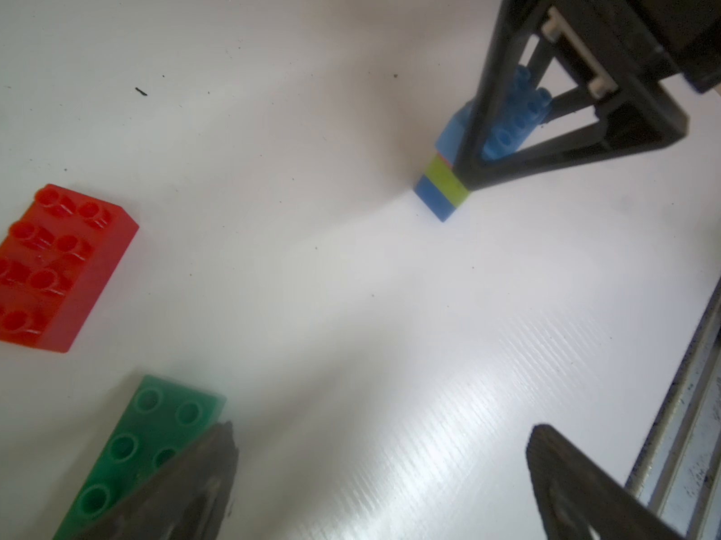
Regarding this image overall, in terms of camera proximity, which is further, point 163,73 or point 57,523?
point 163,73

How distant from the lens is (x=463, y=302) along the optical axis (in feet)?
0.64

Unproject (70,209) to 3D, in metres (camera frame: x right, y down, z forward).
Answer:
(-0.129, -0.025, 0.145)

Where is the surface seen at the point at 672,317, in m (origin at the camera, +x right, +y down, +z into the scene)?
(0.264, 0.038, 0.236)

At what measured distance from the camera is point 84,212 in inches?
5.75

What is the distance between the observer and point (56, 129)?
0.568ft

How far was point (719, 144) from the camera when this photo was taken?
344mm

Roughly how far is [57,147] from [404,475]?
24.4cm

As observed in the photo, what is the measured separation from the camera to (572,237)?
23.6cm

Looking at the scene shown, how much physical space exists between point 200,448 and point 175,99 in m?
0.20

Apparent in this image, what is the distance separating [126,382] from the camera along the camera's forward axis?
5.71 inches

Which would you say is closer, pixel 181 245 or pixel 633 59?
pixel 633 59

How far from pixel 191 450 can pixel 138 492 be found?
0.01 metres

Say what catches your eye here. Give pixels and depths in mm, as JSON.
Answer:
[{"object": "green brick", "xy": [138, 439], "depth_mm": 122}]

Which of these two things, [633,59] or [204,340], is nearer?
[633,59]

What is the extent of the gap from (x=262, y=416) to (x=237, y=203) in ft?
0.36

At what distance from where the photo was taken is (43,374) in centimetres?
14.0

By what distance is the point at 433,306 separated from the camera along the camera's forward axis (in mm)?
190
